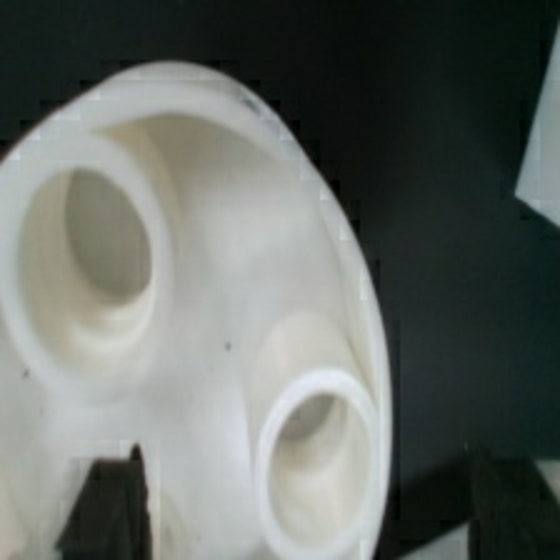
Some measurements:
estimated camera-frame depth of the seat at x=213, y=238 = 10.7 cm
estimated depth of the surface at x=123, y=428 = 10.7 cm
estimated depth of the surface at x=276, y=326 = 11.2 cm
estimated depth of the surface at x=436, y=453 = 14.0 cm
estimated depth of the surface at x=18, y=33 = 9.4 cm
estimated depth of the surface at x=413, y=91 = 11.2 cm
